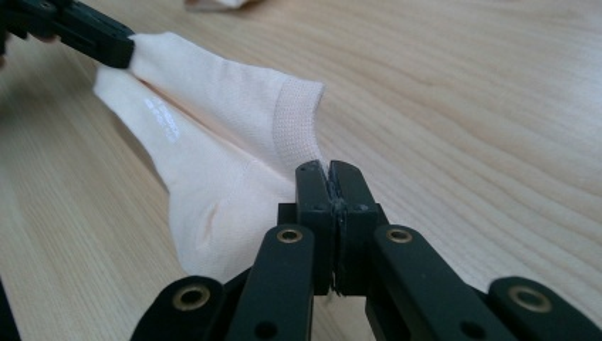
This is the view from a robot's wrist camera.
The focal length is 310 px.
### Along the viewing direction, how far away is pixel (200, 138)?
1: 32.0 cm
2: 10.0 cm
3: 57.2 cm
4: 17.9 cm
4

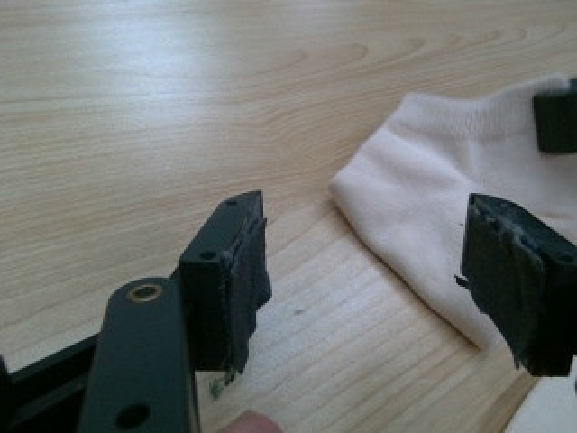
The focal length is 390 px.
### Along the viewing direction, how far away is pixel (399, 291)?
1: 2.3 cm
2: 4.2 cm
3: 13.6 cm
4: 7.6 cm
3

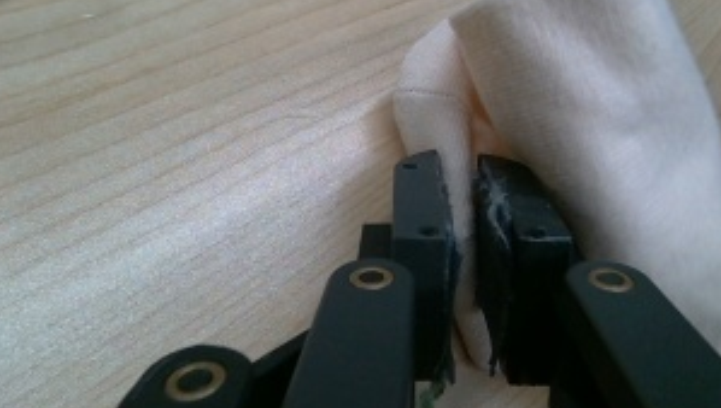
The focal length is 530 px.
### Along the viewing direction, how far away is pixel (153, 117)?
1: 7.1 cm
2: 3.4 cm
3: 4.9 cm
4: 10.3 cm
4

